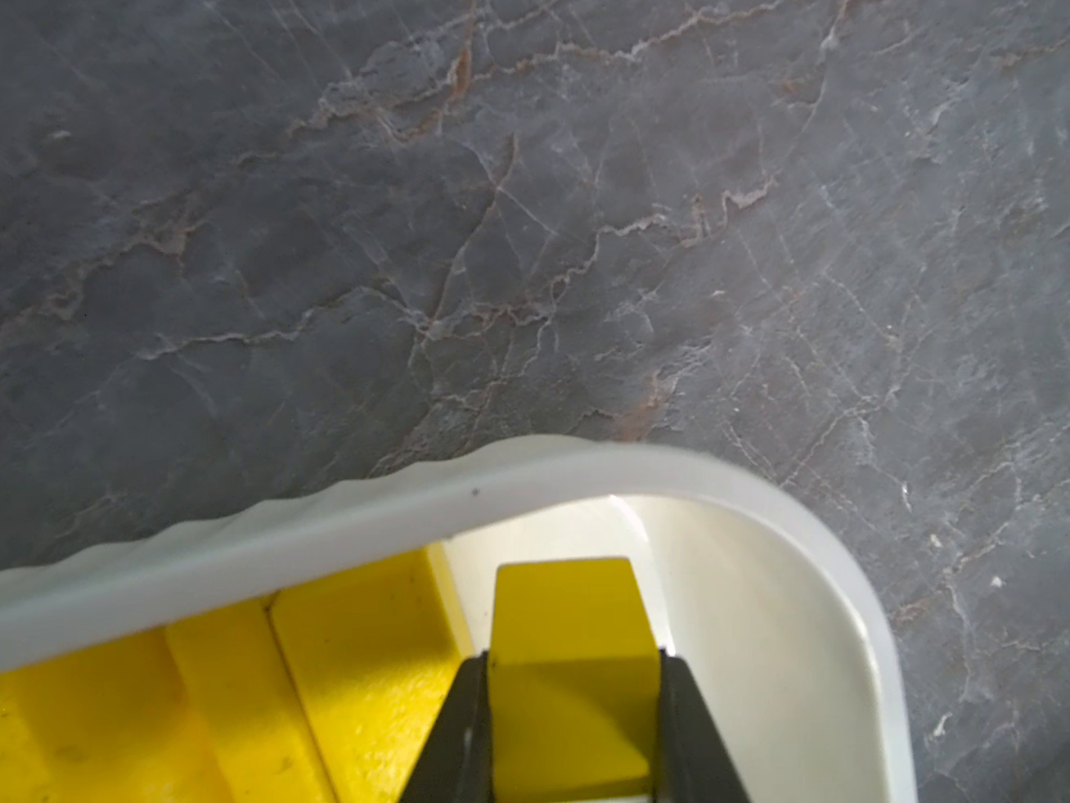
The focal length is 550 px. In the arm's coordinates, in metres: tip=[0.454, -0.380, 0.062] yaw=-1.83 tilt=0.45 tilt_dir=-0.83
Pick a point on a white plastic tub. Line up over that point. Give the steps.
White plastic tub: at (372, 517)
Where the gripper would land: (568, 693)
Gap right in the picture: about -0.029 m
Gap up in the picture: about 0.039 m
Picture right, in the arm's axes = (cos(yaw), sin(yaw)) = (cos(-1.83), sin(-1.83)) = (-0.256, -0.967)
Picture up, in the arm's axes = (-sin(yaw), cos(yaw)) = (0.967, -0.256)
Move = gap right * picture right + gap up * picture up = -0.029 * (-0.256, -0.967) + 0.039 * (0.967, -0.256) = (0.045, 0.018) m
Target = tip + move = (0.454, -0.380) + (0.045, 0.018) = (0.499, -0.362) m
Length of the move = sqrt(0.045^2 + 0.018^2) = 0.048 m
Lined up already (within 0.02 m)? 0.048 >= 0.02, so no
